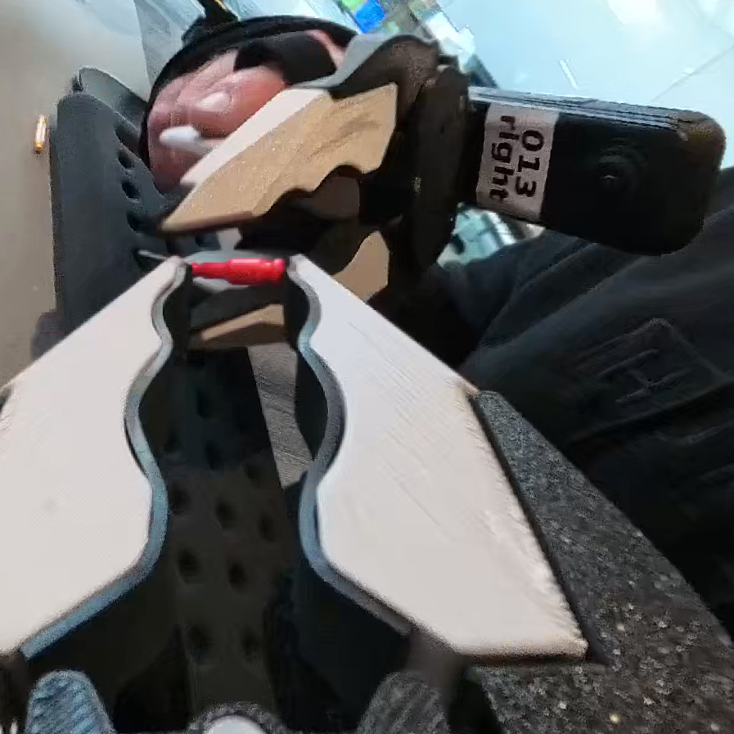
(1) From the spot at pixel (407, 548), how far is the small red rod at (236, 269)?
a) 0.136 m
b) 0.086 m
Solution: b
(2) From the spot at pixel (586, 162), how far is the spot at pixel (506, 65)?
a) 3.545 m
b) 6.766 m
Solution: a
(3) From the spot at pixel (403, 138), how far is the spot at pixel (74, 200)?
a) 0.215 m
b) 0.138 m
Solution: b
